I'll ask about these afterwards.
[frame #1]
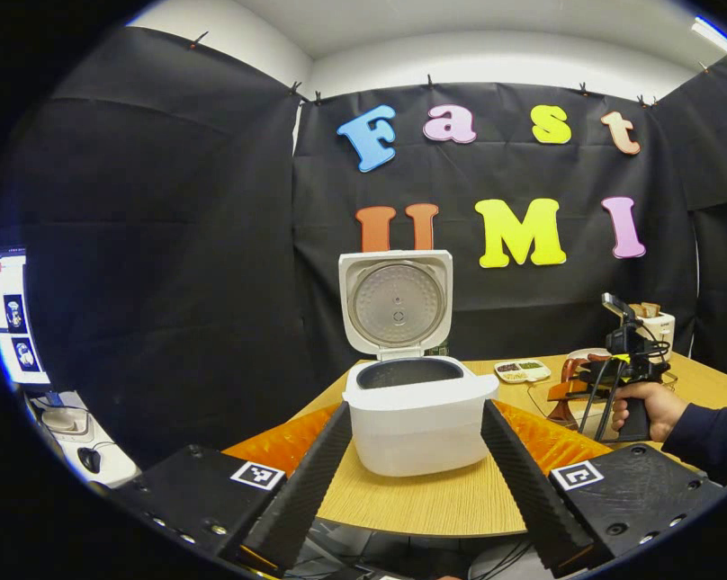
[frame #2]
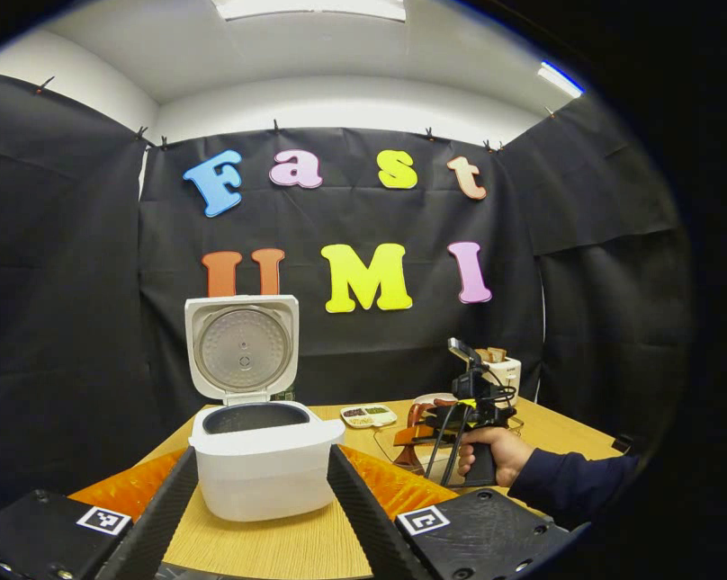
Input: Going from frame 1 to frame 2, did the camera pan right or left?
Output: right
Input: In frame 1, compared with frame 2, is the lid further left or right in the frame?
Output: right
